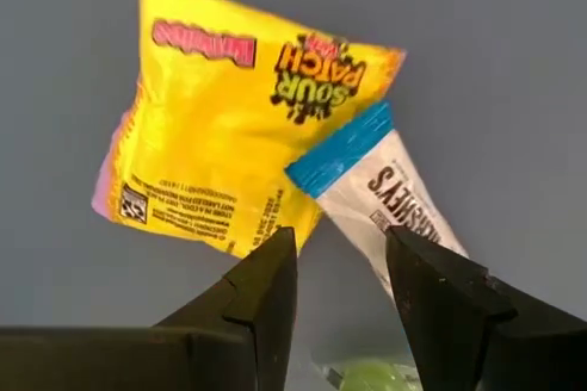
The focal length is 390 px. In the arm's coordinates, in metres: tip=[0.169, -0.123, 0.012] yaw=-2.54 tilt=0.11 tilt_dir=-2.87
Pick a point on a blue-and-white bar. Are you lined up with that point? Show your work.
Blue-and-white bar: pixel (390, 206)
Where the gripper would land: (339, 245)
Gap right in the picture ≈ 0.015 m
Gap up in the picture ≈ 0.011 m
Picture right, in the arm's axes = (cos(yaw), sin(yaw)) = (cos(-2.54), sin(-2.54)) = (-0.824, -0.566)
Picture up, in the arm's axes = (-sin(yaw), cos(yaw)) = (0.566, -0.824)
Move = gap right × picture right + gap up × picture up = 0.015 × (-0.824, -0.566) + 0.011 × (0.566, -0.824) = (-0.006, -0.018) m
New position = tip + move = (0.169, -0.123) + (-0.006, -0.018) = (0.163, -0.141) m
Length of the move = √((-0.006)² + (-0.018)²) = 0.019 m
Lined up (within 0.02 m)? 0.019 < 0.02, so yes
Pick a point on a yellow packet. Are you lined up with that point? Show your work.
Yellow packet: pixel (241, 129)
Where the gripper would land: (339, 245)
Gap right in the picture ≈ -0.025 m
Gap up in the picture ≈ 0.034 m
Picture right, in the arm's axes = (cos(yaw), sin(yaw)) = (cos(-2.54), sin(-2.54)) = (-0.824, -0.566)
Picture up, in the arm's axes = (-sin(yaw), cos(yaw)) = (0.566, -0.824)
Move = gap right × picture right + gap up × picture up = -0.025 × (-0.824, -0.566) + 0.034 × (0.566, -0.824) = (0.040, -0.014) m
New position = tip + move = (0.169, -0.123) + (0.040, -0.014) = (0.209, -0.137) m
Length of the move = √(0.040² + (-0.014)²) = 0.042 m
Lined up (within 0.02 m)? 0.042 ≥ 0.02, so no
